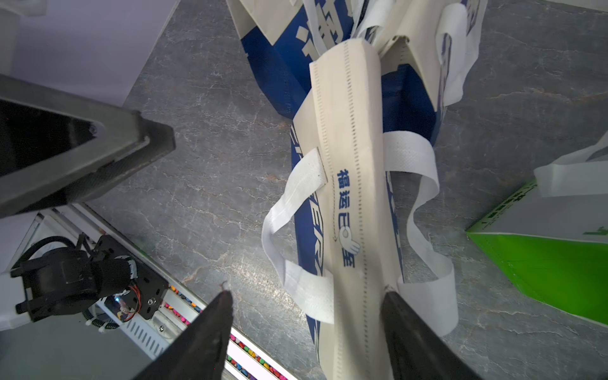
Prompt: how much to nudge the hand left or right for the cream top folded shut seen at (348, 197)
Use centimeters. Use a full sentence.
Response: Laterally, the cream top folded shut seen at (348, 197) lies away from the gripper tips by 2.2 centimeters to the right.

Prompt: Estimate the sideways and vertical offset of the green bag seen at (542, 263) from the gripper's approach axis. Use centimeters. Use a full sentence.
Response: The sideways and vertical offset from the gripper's axis to the green bag seen at (542, 263) is 23.7 centimeters to the right and 7.4 centimeters down.

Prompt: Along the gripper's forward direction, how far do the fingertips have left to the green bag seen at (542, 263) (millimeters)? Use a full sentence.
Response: In the gripper's forward direction, the gap from the tips to the green bag seen at (542, 263) measures 98 millimeters.

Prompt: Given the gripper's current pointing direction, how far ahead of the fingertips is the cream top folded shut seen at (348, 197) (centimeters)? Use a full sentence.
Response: Along the tool axis, the cream top folded shut seen at (348, 197) sits beyond the tool tip by 3.6 centimeters.

